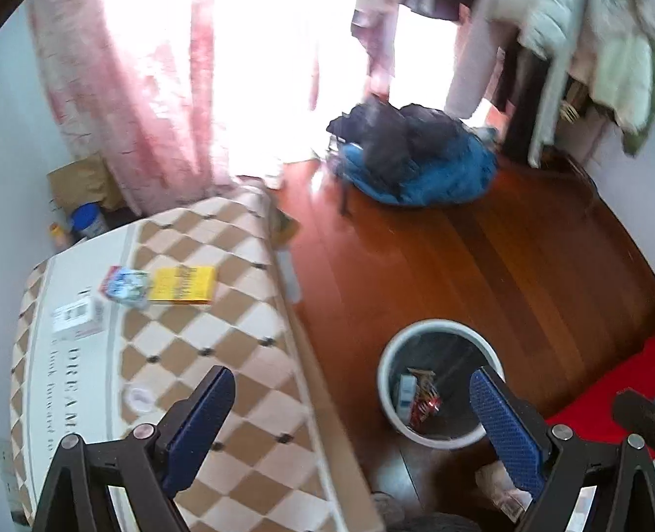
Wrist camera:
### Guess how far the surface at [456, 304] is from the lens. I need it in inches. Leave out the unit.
35.1

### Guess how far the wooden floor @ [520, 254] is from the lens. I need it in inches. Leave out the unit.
39.8

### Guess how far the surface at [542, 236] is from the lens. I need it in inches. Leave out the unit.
42.3

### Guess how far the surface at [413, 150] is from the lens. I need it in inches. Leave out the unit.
36.7

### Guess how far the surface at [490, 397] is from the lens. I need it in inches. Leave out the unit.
3.3

